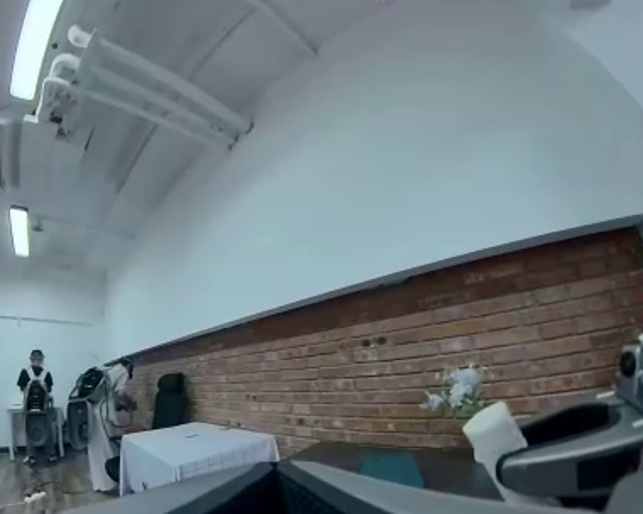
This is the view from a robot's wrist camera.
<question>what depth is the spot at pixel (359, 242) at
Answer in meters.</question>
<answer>1.026 m</answer>
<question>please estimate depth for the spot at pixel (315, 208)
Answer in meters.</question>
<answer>1.195 m</answer>
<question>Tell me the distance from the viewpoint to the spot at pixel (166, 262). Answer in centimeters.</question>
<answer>197.3 cm</answer>
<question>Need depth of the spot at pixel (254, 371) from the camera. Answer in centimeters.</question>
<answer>129.1 cm</answer>
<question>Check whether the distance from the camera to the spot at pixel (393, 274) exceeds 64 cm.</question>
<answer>yes</answer>
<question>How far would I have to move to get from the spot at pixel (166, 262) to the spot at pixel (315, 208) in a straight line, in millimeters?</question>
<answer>1526 mm</answer>
